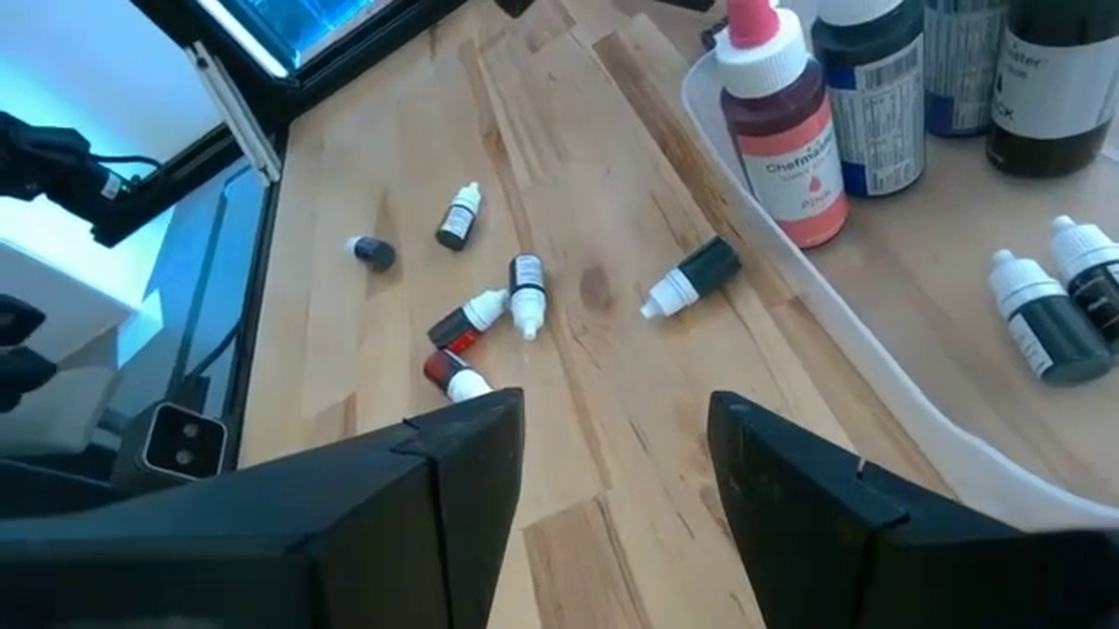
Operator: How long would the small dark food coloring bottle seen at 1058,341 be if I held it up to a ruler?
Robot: The length of the small dark food coloring bottle seen at 1058,341 is about 5.2 centimeters.
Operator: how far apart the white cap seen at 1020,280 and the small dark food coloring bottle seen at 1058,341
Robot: As the crow flies, the white cap seen at 1020,280 to the small dark food coloring bottle seen at 1058,341 is 2.5 centimeters.
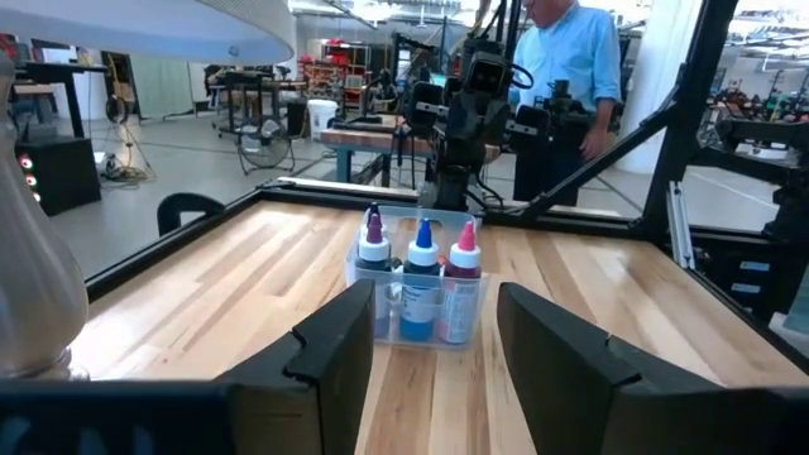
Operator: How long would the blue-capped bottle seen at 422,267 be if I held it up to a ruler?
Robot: The length of the blue-capped bottle seen at 422,267 is about 11.2 centimeters.
